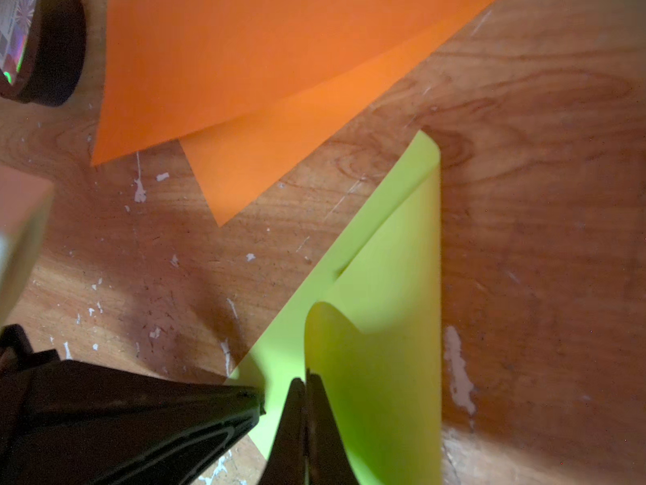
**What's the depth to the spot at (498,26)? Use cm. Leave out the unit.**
8.7

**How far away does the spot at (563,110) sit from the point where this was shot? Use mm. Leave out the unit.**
83

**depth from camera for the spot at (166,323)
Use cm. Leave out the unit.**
15.1

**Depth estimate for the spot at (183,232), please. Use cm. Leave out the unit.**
14.2

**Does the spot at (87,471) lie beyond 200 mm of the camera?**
no

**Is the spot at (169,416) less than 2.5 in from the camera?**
no

